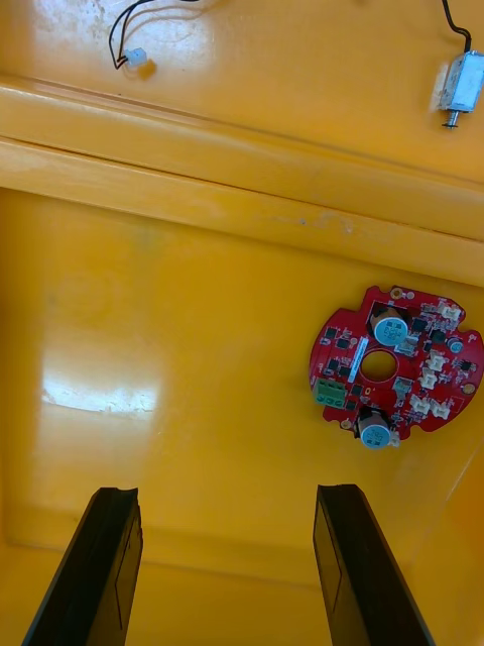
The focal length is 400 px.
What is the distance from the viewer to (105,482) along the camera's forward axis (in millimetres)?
265

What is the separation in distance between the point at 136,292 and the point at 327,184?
0.120 metres

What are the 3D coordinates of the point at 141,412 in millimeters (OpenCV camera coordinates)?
(-55, 60, 241)

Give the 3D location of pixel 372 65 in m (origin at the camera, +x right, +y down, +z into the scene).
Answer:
(0.060, -0.106, 0.168)

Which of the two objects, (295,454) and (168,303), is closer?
(168,303)

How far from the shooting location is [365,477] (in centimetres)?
25.8

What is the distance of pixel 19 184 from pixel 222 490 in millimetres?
220

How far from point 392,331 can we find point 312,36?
5.28 inches

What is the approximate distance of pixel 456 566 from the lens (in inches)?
9.90

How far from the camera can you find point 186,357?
225 millimetres

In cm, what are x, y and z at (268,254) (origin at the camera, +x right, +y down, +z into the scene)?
(1.8, -2.9, 20.0)

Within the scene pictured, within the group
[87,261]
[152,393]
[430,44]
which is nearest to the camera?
[430,44]

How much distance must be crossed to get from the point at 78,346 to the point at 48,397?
0.138 feet

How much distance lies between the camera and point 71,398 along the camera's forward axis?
0.238 metres

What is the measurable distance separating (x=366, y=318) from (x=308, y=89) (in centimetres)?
11.2

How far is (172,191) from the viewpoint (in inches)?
5.02

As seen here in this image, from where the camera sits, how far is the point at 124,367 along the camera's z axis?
8.99 inches

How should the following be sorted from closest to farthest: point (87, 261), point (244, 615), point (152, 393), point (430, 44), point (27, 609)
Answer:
point (430, 44) < point (87, 261) < point (152, 393) < point (27, 609) < point (244, 615)

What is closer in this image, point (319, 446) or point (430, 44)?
point (430, 44)

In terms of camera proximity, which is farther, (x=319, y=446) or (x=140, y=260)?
(x=319, y=446)

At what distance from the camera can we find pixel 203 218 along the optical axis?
0.131 m

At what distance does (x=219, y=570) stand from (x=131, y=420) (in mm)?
150

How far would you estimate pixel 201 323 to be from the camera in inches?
8.51
